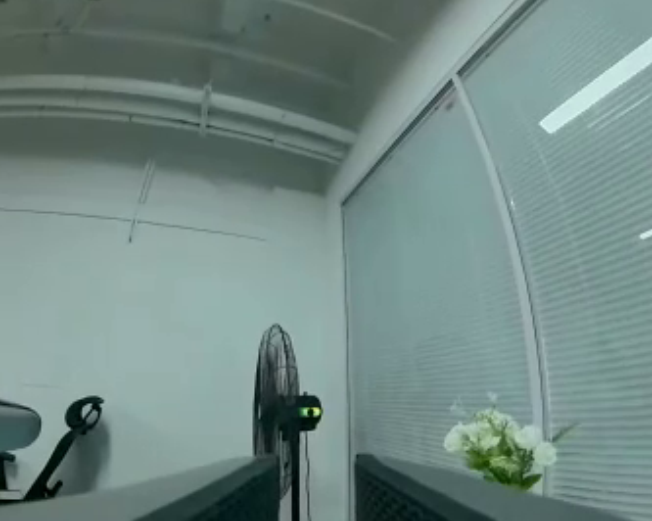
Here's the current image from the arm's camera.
what is distance of the point at (55, 169) to the camera
Give it in feet. Format: JSON
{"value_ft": 5.5}
What distance is the point at (343, 59) from the camera at? Give it in feet. Format: JSON
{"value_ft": 7.5}
Which has more distance from the camera: the point at (181, 443) or the point at (578, 281)? Format: JSON
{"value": "point at (181, 443)"}
How far is the point at (181, 443) from the point at (55, 169)? Give it in feet. Format: JSON
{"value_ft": 6.8}
